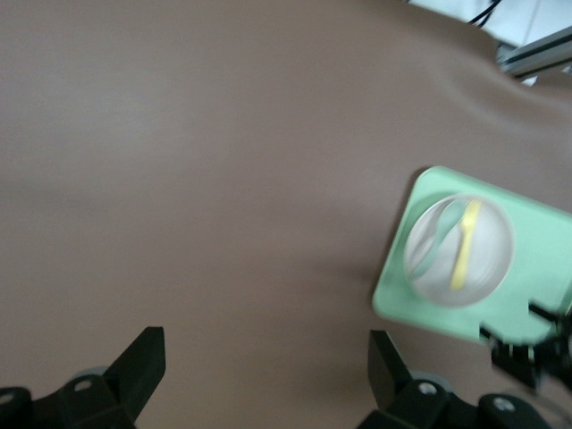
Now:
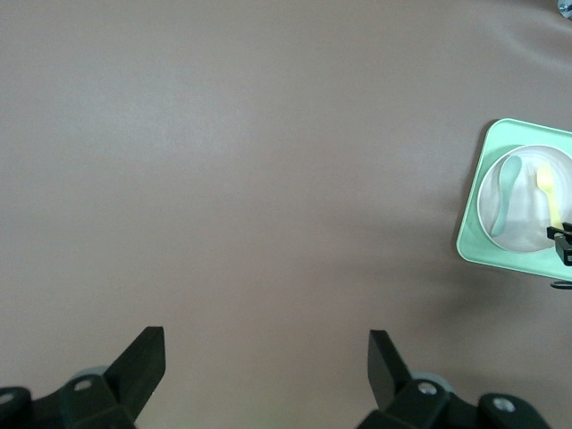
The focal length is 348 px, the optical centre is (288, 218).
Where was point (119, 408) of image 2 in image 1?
on the gripper
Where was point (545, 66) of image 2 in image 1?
[480, 117]
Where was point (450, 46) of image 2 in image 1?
[385, 82]
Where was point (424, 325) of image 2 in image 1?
[334, 380]
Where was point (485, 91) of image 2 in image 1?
[419, 134]
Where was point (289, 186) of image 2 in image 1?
[193, 216]
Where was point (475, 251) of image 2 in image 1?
[393, 304]
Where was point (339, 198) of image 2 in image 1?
[250, 235]
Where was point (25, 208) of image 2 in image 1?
out of view
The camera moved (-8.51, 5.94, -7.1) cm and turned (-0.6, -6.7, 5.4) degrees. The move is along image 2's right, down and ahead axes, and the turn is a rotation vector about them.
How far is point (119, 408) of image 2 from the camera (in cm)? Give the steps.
Match in image 1: it moves with the camera, so can't triangulate
Estimated depth: about 8.7 cm
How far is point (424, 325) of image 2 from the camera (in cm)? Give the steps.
Match in image 1: (334, 380)
Lens distortion: small
Corrected for the turn = (334, 380) rotated by (0.6, 6.7, -5.4) degrees = (391, 373)
Disparity in y = 373 - 325 = 48 px
Pixels from centre = 373 - 218 = 155 px
Depth = (focal length * move down - pixels from centre * move ahead) / disparity = (348 * 5.94 - 155 * (-7.1)) / 48 = (2067.12 - (-1100.5)) / 48 = 3167.62 / 48 = 66.0 cm
